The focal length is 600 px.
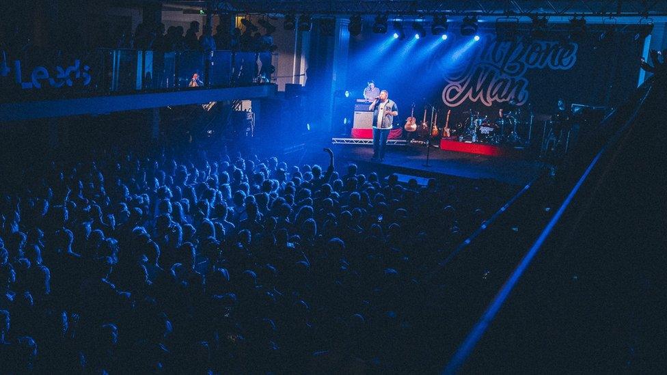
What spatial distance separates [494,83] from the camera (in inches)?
759

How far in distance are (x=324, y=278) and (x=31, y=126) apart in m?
10.4

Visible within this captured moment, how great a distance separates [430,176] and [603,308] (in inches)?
494

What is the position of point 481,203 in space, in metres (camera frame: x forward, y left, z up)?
(9.48, -2.34, -0.25)

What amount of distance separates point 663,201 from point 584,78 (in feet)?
53.4

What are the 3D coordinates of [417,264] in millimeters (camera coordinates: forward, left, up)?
(6754, -951, -870)

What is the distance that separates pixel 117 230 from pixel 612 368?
19.7ft

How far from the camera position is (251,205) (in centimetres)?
800

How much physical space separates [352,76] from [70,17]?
9.77 meters

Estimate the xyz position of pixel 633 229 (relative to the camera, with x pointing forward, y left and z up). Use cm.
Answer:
(292, -146, -21)

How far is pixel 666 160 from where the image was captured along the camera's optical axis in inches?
134

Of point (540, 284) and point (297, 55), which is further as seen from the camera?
point (297, 55)

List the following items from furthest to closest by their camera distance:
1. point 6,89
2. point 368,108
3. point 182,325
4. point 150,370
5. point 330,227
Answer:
point 368,108 → point 6,89 → point 330,227 → point 182,325 → point 150,370

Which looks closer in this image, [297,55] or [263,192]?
[263,192]

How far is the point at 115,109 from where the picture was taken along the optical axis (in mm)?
11047

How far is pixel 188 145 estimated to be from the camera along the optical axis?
13734 millimetres

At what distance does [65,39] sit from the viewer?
10508 mm

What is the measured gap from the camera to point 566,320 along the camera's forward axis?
6.23 ft

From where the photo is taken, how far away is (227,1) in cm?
1780

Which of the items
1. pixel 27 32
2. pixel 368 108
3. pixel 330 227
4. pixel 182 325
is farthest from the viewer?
pixel 368 108

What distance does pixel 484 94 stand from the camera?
768 inches

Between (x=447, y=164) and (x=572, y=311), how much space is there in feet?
45.9

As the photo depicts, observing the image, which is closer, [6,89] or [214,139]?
[6,89]
